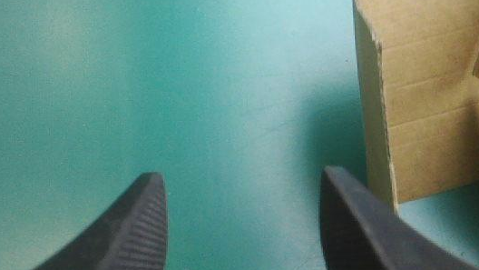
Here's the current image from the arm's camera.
1. How far ahead of the fingertips, in the direction they point, is the box at pixel [444, 25]? Round it. Answer in a sentence.
Along where the gripper points, the separation between its tips and the box at pixel [444, 25] is 0.18 metres.
2. Measure the sideways offset of the box at pixel [444, 25] from the jaws. Round it. Answer in a sentence.
The lateral offset of the box at pixel [444, 25] from the gripper fingertips is 0.13 metres to the right.
